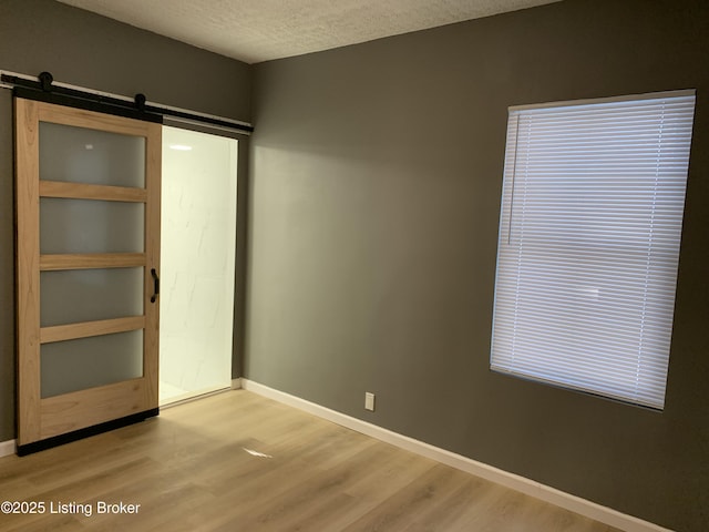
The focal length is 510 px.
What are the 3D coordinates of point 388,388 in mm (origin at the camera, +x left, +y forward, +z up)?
(-233, 3535, -842)

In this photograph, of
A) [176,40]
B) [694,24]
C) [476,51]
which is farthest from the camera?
[176,40]

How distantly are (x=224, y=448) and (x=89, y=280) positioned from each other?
1413 mm

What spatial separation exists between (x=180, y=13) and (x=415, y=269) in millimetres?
2192

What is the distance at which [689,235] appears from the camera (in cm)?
240

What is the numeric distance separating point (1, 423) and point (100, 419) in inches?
22.4

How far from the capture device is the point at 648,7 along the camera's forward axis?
2475mm

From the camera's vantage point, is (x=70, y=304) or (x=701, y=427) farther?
(x=70, y=304)

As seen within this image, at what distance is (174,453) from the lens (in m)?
3.23

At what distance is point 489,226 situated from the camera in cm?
303

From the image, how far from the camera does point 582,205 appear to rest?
272 cm

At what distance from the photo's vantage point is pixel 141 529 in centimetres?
244

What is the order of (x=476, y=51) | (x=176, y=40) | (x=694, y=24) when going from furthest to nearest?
(x=176, y=40)
(x=476, y=51)
(x=694, y=24)

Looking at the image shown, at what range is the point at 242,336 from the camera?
451 cm

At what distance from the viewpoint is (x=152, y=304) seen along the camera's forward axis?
372 centimetres

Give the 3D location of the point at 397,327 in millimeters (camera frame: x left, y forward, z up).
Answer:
(-288, 3473, -416)

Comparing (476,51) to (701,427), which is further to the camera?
(476,51)

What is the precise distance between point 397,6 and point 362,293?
1833 mm

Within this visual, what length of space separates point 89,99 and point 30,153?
20.6 inches

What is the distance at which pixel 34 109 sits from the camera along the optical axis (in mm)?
3012

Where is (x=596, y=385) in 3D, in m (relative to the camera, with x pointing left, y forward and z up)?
(-1.27, 2.70, -0.63)

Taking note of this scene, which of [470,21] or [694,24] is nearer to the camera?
[694,24]

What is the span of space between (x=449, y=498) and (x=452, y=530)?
0.97 feet
